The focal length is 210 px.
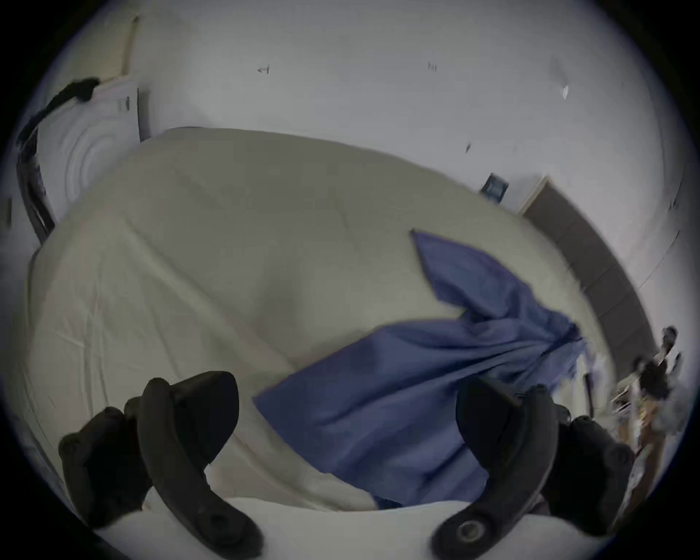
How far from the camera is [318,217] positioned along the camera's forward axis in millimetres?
329

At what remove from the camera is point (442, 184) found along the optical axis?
68.0 centimetres

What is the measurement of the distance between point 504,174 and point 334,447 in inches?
53.39

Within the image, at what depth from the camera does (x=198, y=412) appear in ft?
0.153

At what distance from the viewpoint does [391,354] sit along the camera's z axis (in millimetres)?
210

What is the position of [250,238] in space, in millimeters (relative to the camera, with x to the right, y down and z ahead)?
(-138, -58, 261)

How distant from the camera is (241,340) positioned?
18.3cm

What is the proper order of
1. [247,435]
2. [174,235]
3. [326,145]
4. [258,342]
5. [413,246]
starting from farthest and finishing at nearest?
[326,145]
[413,246]
[174,235]
[258,342]
[247,435]

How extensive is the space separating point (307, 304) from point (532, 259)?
0.790m

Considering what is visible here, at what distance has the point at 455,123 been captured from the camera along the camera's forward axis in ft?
2.209

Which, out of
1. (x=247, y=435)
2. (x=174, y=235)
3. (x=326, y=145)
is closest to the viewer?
(x=247, y=435)

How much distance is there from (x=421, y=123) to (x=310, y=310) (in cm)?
92.1

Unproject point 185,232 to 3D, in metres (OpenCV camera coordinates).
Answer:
(-0.239, -0.070, 0.231)

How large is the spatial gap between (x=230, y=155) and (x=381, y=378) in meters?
0.569

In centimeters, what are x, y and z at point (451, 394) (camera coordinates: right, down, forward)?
(11.8, 13.2, 19.9)

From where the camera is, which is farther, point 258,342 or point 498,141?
point 498,141

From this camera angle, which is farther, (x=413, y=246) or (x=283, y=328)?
(x=413, y=246)

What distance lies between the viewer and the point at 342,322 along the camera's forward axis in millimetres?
229

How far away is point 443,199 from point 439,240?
29.1 cm

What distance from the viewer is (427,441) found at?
159 mm

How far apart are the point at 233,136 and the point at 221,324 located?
0.656 meters

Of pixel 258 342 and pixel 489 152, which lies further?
pixel 489 152

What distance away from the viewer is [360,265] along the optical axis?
290mm
